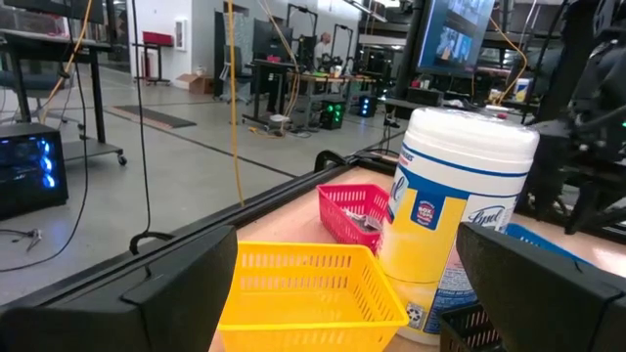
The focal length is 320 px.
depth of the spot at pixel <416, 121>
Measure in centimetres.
28.0 centimetres

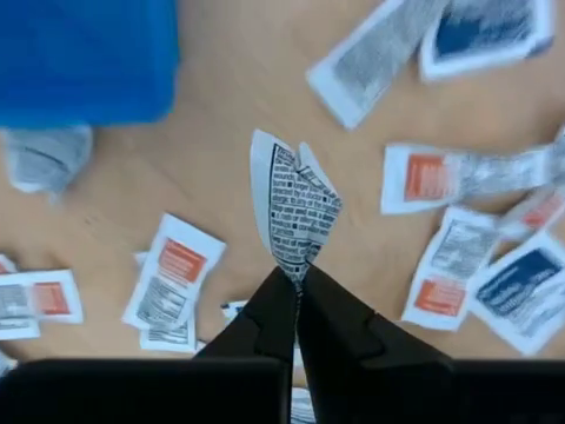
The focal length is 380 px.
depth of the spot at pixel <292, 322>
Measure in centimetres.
7.1 centimetres

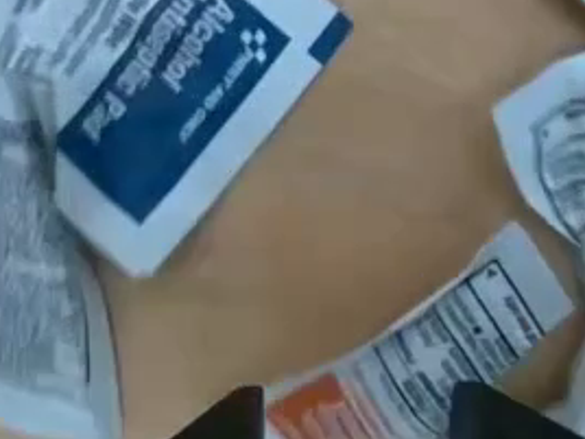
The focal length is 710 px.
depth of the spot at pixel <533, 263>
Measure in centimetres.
11.2 centimetres

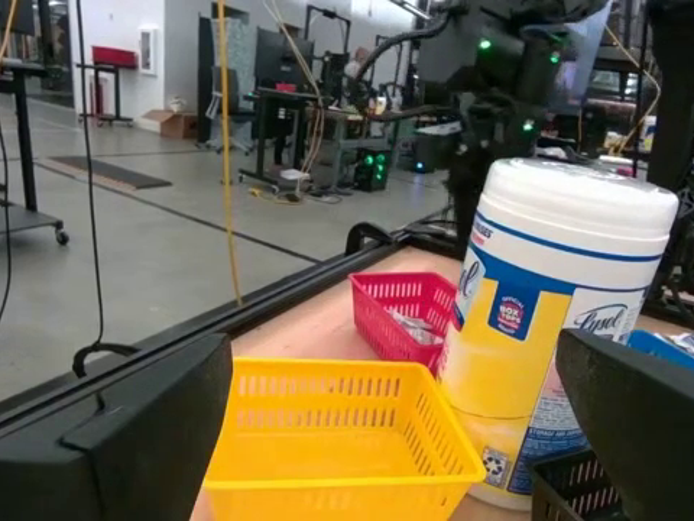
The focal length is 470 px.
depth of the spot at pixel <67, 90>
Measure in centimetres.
453.3 centimetres

